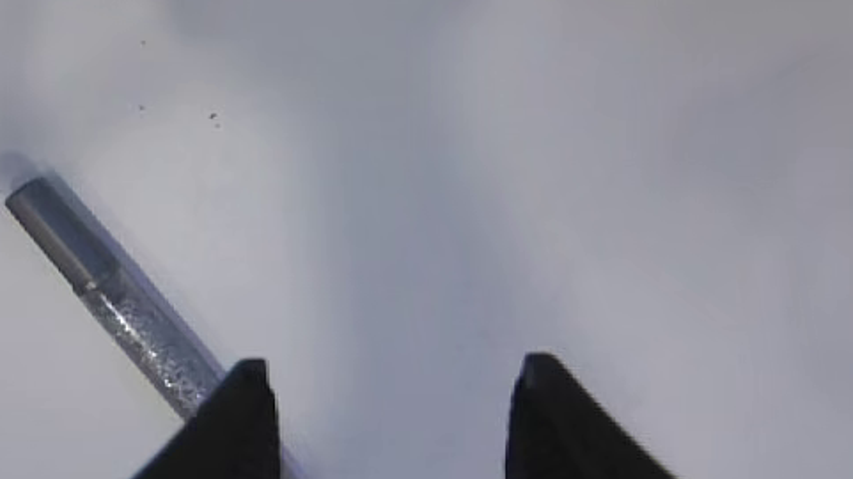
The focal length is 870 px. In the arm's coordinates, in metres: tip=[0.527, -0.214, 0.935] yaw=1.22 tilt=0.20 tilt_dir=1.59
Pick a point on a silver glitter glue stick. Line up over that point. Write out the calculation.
Silver glitter glue stick: pixel (156, 343)
Where the gripper would land: (289, 122)
Error right in the picture: about -0.041 m
Error up in the picture: about -0.059 m
Picture right, in the arm's axes = (cos(yaw), sin(yaw)) = (cos(1.22), sin(1.22)) = (0.344, 0.939)
Picture up, in the arm's axes = (-sin(yaw), cos(yaw)) = (-0.939, 0.344)
Move = error right * picture right + error up * picture up = -0.041 * (0.344, 0.939) + (-0.059) * (-0.939, 0.344) = (0.041, -0.059) m
New position = tip + move = (0.527, -0.214) + (0.041, -0.059) = (0.568, -0.273) m
Distance to move = sqrt(0.041^2 + (-0.059)^2) = 0.072 m
Lined up to begin with (within 0.02 m)? 0.072 >= 0.02, so no
